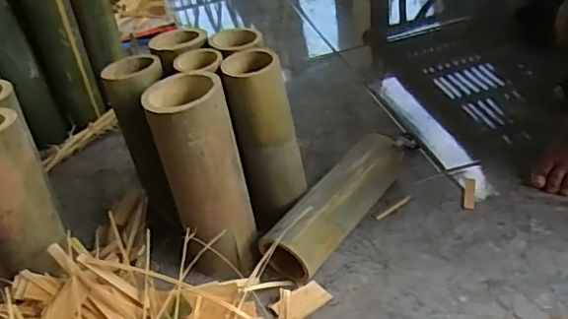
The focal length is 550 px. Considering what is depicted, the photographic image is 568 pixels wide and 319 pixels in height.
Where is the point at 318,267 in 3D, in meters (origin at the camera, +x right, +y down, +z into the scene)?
(0.047, 0.149, 0.759)

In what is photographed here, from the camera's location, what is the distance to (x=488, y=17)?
7.020 ft

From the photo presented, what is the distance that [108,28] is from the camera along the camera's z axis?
1058 millimetres

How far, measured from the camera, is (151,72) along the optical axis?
2.454 feet

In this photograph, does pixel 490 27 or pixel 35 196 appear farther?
pixel 490 27

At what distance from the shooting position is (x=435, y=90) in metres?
1.862

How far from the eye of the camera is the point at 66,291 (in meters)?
0.663

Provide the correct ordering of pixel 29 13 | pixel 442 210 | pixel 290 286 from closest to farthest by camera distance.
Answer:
pixel 290 286 → pixel 442 210 → pixel 29 13

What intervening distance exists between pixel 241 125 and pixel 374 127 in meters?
0.385

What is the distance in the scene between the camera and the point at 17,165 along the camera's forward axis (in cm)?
67.5

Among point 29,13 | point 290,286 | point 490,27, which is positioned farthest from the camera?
point 490,27

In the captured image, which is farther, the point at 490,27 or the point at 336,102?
the point at 490,27

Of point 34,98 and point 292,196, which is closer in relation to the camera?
point 292,196

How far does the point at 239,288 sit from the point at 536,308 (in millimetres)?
377

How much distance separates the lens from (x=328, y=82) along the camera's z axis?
1.243 m

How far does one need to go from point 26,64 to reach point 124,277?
1.739ft

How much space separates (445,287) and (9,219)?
574 millimetres

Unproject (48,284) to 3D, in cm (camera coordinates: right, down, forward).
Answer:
(-28.9, 15.3, 67.6)

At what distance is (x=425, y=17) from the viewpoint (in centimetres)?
213.5

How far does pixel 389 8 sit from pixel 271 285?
5.067 ft

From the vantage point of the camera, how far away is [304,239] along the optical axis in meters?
0.743

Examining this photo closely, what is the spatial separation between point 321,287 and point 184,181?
235 millimetres

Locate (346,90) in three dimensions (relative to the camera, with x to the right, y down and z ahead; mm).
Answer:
(136, -151, 1193)
